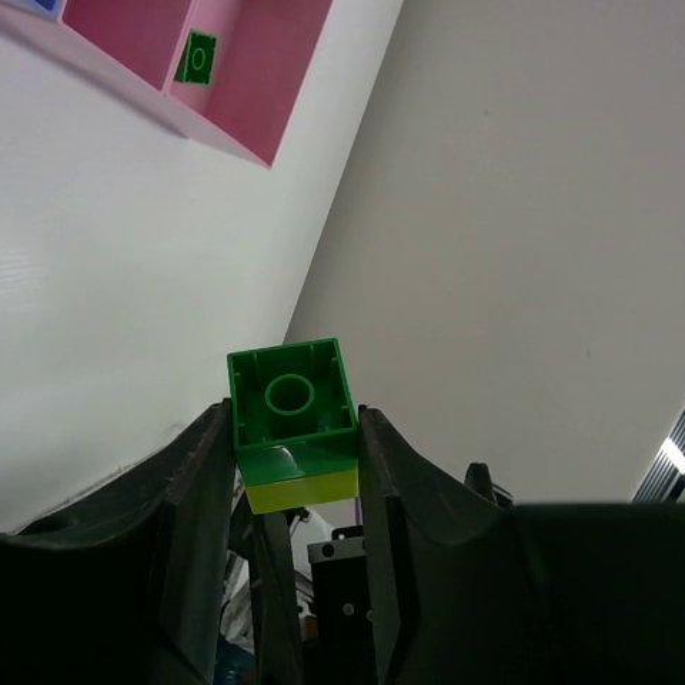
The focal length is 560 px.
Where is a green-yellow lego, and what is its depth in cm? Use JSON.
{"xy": [296, 424], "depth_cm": 14.7}
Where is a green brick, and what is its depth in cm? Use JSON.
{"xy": [197, 60], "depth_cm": 36.7}
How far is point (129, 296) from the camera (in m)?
0.445
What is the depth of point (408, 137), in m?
0.806
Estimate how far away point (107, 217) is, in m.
0.384
